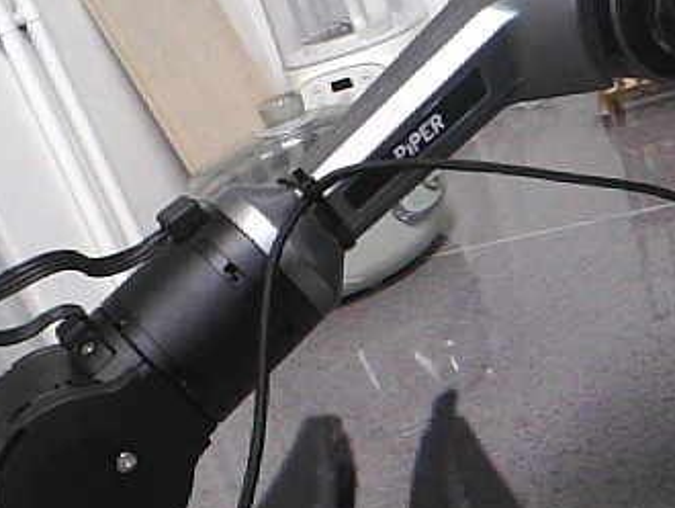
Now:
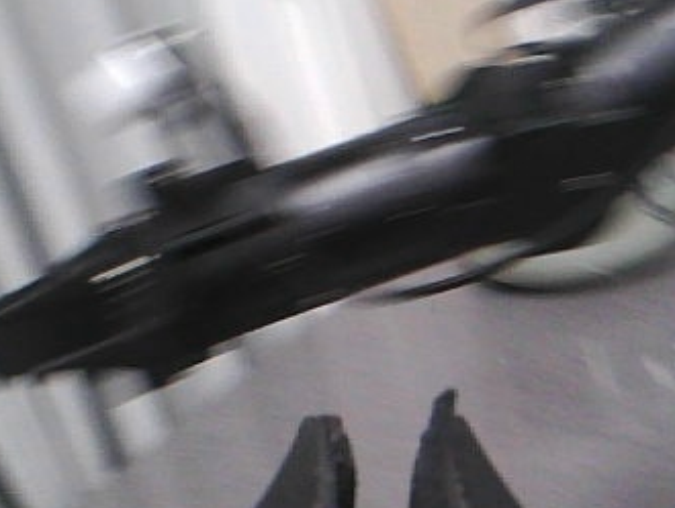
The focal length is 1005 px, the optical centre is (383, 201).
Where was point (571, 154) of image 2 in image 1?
moved
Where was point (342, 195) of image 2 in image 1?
moved
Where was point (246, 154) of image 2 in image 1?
moved
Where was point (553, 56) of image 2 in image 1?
moved
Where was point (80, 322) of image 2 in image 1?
moved
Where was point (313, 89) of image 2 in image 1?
[47, 137]
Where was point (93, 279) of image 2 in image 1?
moved
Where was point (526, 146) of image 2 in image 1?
moved
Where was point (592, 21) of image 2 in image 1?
moved
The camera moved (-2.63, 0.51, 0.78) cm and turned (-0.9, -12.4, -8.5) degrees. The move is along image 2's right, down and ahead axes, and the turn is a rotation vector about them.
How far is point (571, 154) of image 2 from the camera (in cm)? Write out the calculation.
Match in image 1: it moved, so can't triangulate
Estimated depth ≈ 35.2 cm
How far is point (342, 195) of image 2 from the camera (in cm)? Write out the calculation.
Match in image 1: it moved, so can't triangulate
Estimated depth ≈ 35.4 cm
